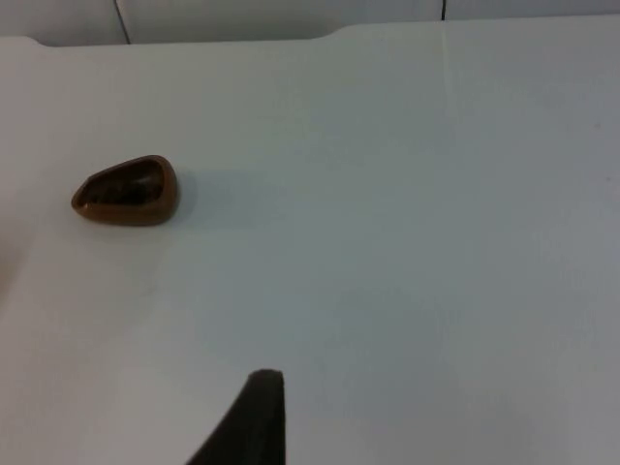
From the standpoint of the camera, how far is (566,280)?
0.47 metres

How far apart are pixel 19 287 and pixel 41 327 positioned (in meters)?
0.05

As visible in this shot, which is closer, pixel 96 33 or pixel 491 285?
pixel 491 285

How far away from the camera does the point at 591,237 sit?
0.49 metres

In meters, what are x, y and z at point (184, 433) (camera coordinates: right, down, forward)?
(-0.086, 0.127, 0.410)

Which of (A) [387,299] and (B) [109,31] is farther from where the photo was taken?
(B) [109,31]

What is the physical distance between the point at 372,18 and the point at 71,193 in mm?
415

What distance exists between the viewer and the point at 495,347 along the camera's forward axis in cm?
43.3

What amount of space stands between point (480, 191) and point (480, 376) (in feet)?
0.61

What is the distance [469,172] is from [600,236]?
125 millimetres

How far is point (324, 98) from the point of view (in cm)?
64.4

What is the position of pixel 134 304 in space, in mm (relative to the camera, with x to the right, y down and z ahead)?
(-143, 45, 484)

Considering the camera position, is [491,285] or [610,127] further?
[610,127]

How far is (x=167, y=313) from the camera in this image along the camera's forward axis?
47.6cm

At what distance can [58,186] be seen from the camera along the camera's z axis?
584 mm

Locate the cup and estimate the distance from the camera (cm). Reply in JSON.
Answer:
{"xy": [127, 190], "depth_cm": 55.9}

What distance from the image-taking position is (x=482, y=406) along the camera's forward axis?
404 mm

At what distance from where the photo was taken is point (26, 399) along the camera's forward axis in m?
0.44
